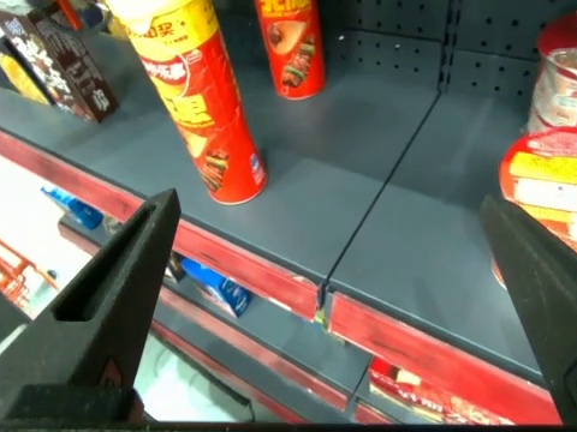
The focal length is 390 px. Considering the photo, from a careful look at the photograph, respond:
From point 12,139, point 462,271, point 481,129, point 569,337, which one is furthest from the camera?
point 12,139

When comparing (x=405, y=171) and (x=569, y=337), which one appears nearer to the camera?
(x=569, y=337)

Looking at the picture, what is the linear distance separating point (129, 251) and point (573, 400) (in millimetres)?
102

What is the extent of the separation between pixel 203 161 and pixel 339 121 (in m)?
0.177

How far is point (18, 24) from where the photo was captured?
464 mm

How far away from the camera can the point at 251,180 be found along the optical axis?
400 mm

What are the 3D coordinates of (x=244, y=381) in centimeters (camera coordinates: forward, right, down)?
(101.7, -11.0, 42.2)

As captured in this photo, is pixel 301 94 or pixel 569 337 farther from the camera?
pixel 301 94

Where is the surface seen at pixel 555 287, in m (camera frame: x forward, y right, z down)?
(0.084, 0.058, 0.016)

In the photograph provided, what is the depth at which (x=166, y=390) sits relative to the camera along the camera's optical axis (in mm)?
1310

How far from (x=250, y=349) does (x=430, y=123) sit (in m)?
0.573

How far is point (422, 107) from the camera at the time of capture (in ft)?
1.491

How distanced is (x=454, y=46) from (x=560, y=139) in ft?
0.746

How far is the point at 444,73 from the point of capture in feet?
1.520

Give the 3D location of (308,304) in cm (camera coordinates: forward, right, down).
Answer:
(35.9, 1.8, 8.0)

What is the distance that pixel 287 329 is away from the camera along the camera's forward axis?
75.3cm

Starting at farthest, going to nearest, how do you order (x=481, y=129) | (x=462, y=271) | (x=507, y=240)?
(x=481, y=129) > (x=462, y=271) > (x=507, y=240)

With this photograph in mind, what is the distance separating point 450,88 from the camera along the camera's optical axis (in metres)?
0.466

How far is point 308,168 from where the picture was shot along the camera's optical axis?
42.8cm

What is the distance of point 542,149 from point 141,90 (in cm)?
52.7

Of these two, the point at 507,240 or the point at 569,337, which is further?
the point at 507,240

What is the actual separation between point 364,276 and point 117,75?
1.694 ft

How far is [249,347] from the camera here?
80.2 cm
